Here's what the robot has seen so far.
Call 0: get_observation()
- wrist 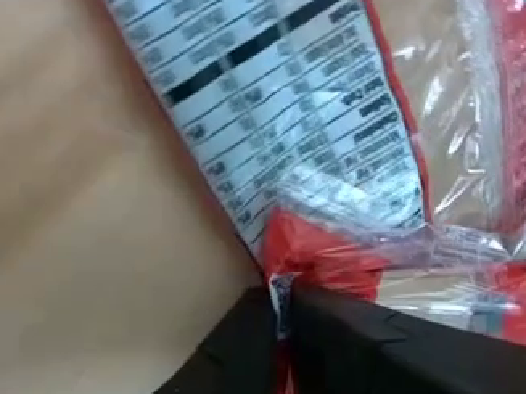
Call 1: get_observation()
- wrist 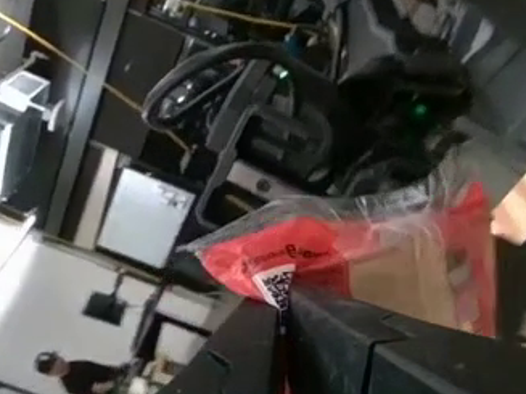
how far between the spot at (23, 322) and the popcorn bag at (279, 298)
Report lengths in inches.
121.2in.
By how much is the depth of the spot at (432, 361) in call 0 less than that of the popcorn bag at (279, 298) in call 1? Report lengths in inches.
1.5in.
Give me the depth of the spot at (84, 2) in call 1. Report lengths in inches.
110.8in.
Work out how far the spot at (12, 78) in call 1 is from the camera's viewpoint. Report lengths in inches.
110.5in.
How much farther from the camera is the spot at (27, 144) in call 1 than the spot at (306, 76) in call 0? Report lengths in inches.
111.4in.
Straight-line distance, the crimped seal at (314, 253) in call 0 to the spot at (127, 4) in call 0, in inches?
2.2in.
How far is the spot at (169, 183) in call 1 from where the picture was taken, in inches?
120.2in.
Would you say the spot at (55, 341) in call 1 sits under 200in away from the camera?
Yes.
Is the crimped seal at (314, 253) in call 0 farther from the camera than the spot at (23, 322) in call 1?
No.
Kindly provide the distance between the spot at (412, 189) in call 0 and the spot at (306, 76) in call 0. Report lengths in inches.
1.3in.
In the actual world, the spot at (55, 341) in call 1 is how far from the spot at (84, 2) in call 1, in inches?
73.4in.
